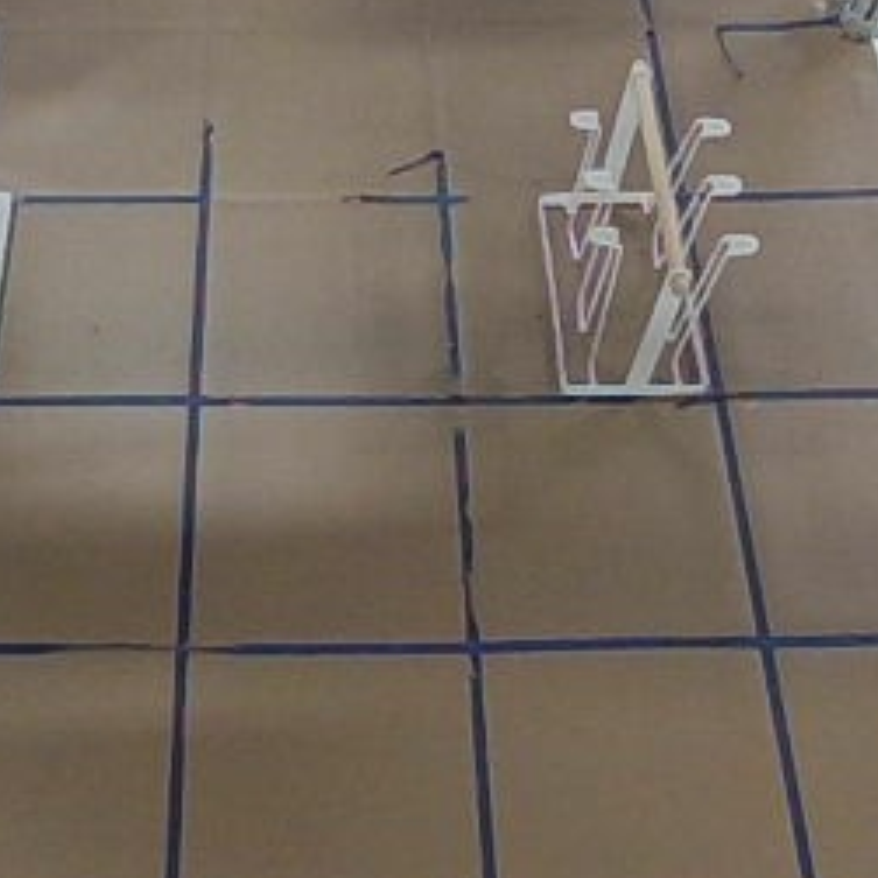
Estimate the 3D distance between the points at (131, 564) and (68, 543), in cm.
5.8
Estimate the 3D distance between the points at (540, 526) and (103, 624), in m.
0.381
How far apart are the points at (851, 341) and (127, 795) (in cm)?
77.1
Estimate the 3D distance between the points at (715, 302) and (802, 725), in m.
0.410
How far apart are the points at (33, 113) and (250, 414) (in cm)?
43.9
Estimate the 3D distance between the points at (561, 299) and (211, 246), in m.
0.343
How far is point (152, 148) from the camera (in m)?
1.334
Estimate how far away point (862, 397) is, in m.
1.173
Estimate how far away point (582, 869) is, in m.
0.972
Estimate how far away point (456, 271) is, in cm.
125.5
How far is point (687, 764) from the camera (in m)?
1.009
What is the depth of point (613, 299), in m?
1.227
